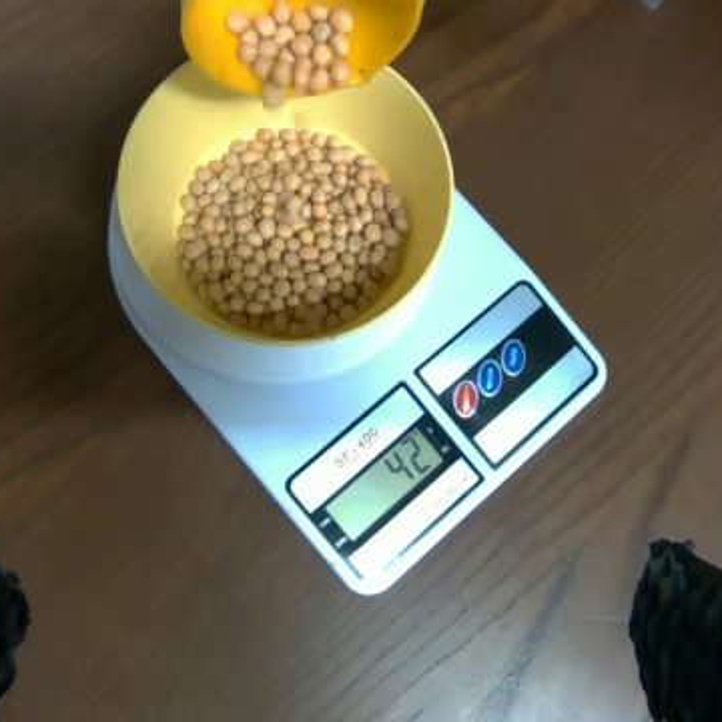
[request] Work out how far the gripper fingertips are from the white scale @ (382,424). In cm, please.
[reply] 18.3 centimetres
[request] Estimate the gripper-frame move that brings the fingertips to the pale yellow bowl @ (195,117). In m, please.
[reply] 0.053 metres left / 0.046 metres up / 0.198 metres forward
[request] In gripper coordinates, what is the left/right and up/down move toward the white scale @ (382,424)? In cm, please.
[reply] 2.1 centimetres right / 7.3 centimetres down
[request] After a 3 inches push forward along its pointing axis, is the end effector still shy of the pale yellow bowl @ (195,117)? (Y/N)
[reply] Y
